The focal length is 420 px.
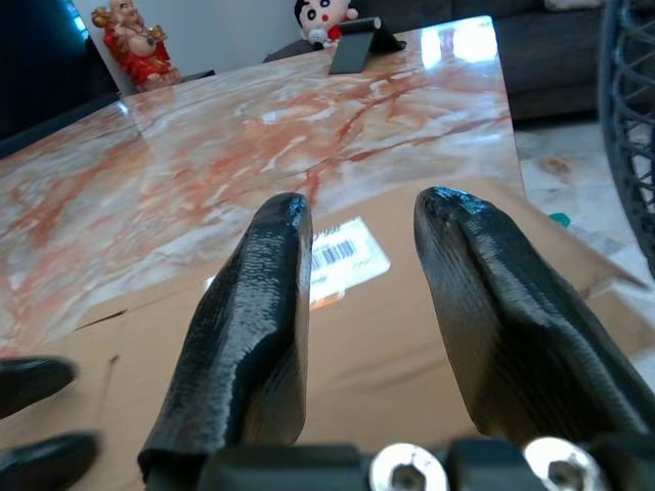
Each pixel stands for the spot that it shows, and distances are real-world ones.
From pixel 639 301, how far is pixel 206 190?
0.330 meters

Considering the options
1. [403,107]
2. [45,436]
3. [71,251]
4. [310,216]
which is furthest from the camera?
[403,107]

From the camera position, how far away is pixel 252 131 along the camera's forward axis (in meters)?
0.496

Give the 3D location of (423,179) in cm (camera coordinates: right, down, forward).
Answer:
(6.9, -4.2, 29.1)

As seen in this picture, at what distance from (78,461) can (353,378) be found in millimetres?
113

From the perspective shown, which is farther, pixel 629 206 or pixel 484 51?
pixel 484 51

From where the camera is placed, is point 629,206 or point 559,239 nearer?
point 629,206

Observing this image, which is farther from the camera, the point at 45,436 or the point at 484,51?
the point at 484,51

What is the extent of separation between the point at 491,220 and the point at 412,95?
16.23 inches

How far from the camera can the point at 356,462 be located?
5.3cm

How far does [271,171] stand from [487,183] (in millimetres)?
193

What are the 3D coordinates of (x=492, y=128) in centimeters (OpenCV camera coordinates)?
(13.5, -8.9, 33.2)

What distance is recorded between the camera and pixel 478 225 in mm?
72

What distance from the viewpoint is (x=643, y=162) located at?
0.155 m

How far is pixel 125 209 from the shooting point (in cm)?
39.8

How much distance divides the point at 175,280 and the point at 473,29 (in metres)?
0.590

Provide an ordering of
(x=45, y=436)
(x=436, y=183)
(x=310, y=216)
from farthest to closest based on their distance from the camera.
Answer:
(x=436, y=183)
(x=45, y=436)
(x=310, y=216)

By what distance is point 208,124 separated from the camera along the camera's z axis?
1.915 feet

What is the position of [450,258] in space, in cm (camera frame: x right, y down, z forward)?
(2.3, 0.3, 7.7)

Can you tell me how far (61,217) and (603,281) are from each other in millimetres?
467

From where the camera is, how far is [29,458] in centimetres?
15.3

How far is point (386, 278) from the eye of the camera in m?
0.209

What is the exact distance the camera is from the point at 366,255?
231mm
